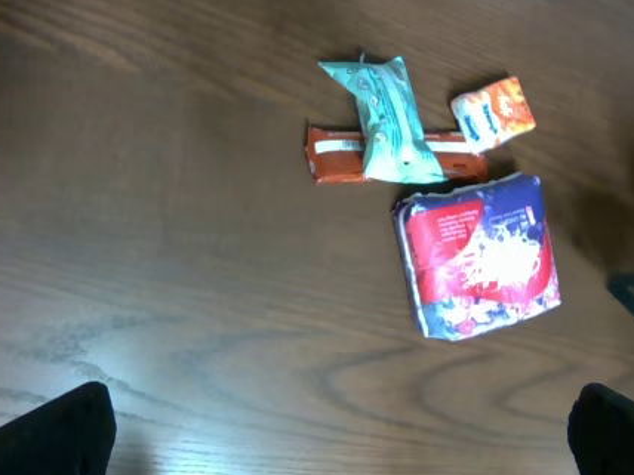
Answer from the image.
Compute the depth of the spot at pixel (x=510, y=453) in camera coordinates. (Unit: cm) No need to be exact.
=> Approximately 48 cm
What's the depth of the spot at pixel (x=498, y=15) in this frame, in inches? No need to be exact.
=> Approximately 19 in
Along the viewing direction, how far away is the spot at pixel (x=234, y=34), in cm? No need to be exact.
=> Approximately 40 cm
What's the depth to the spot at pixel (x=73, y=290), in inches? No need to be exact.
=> Approximately 14 in
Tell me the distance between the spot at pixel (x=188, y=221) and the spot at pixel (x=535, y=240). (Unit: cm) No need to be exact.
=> Approximately 29 cm
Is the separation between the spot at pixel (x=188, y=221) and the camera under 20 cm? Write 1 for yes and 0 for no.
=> 0
